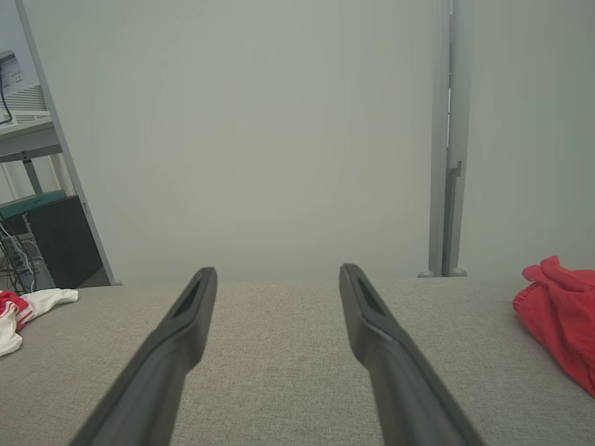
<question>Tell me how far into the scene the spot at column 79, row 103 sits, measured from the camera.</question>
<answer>Somewhere near 79.1 centimeters.</answer>
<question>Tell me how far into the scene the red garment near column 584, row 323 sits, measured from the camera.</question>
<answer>Somewhere near 26.7 centimeters.</answer>
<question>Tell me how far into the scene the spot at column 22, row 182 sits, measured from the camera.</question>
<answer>Somewhere near 243.6 centimeters.</answer>
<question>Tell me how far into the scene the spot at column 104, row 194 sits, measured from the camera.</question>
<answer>Somewhere near 86.1 centimeters.</answer>
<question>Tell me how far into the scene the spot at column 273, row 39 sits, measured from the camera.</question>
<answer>Somewhere near 68.1 centimeters.</answer>
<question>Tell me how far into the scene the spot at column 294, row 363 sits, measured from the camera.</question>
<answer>Somewhere near 31.0 centimeters.</answer>
